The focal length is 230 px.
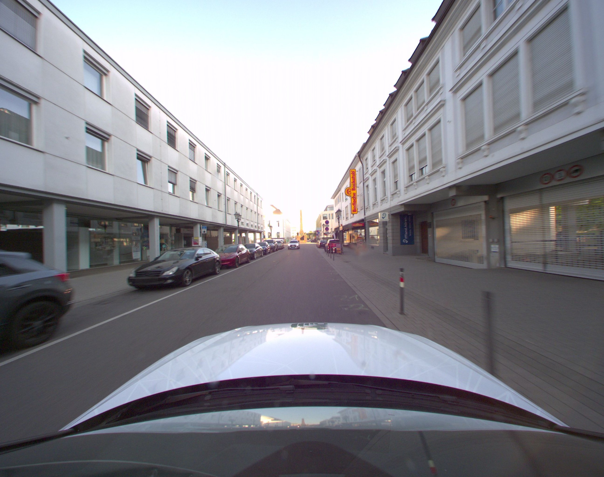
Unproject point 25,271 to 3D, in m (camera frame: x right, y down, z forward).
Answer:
(-4.47, 0.54, 3.60)

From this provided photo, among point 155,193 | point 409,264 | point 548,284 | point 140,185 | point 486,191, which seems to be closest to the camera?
point 548,284

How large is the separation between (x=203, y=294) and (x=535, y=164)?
1139 cm

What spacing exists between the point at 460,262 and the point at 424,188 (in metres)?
4.66

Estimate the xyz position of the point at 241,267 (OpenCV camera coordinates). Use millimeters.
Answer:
(-3995, 1813, 13902)

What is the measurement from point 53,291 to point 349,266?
11.3 meters

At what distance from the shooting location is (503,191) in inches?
387

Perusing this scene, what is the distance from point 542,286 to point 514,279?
102 cm

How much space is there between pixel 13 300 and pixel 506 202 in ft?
47.9

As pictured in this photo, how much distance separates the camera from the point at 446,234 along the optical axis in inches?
612

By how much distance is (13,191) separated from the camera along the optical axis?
816 centimetres

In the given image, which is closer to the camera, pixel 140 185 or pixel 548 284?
pixel 548 284

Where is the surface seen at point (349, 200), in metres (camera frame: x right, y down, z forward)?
(6.76, -5.67, 35.19)

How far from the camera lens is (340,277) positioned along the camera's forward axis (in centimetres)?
907

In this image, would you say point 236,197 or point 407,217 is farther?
point 236,197

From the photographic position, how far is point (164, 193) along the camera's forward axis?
16.7 m

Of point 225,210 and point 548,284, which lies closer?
point 548,284

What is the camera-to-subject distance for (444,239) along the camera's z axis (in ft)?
50.9

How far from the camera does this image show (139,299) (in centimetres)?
655

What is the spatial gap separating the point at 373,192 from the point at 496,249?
1357 cm

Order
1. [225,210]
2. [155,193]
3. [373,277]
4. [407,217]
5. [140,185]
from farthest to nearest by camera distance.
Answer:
[225,210], [407,217], [155,193], [140,185], [373,277]

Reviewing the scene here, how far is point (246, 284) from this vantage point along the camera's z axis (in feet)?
25.8

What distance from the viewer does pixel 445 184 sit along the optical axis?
10562 millimetres
